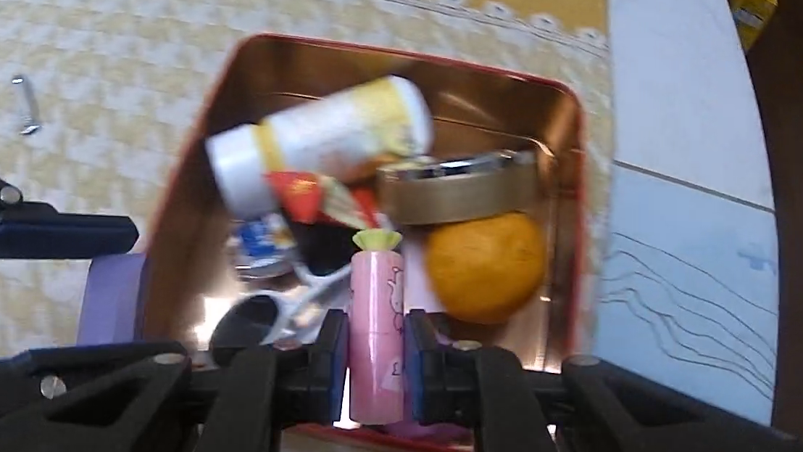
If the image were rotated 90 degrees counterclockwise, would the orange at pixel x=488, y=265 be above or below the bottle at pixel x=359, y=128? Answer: Above.
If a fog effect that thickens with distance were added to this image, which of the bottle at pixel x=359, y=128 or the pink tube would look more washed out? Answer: The bottle.
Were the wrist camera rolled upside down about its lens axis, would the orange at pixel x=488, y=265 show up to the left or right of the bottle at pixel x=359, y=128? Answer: Left.
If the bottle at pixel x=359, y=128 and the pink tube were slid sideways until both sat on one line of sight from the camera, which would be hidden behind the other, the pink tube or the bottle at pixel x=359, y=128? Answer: The bottle.
